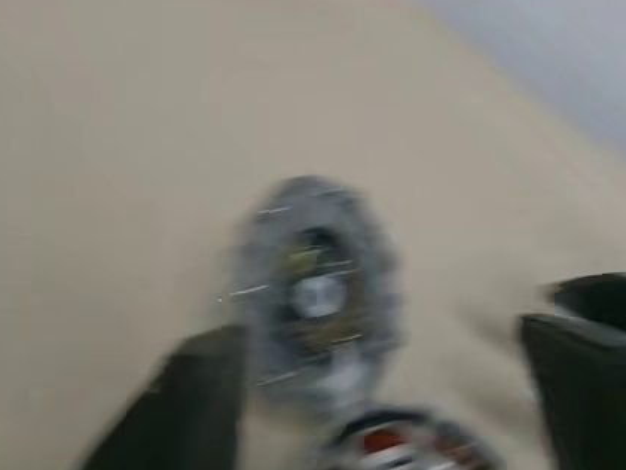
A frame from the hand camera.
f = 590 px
- depth of point column 278, row 274
Reply in plain English.
- Relative to the camera, point column 278, row 274 sits at a depth of 8.7 in.
- depth of point column 543, row 24
Reply in plain English.
- Relative to the camera, point column 543, row 24 sits at a depth of 34.7 in.
- depth of point column 372, row 250
Reply in plain English.
- Relative to the camera, point column 372, row 250 sits at a depth of 9.5 in.
- depth of point column 101, row 463
Reply in plain English.
- Relative to the camera, point column 101, row 463 sits at a depth of 2.6 in.
- depth of point column 604, row 296
Reply in plain English.
- Relative to the camera, point column 604, row 296 sits at a depth of 10.5 in.
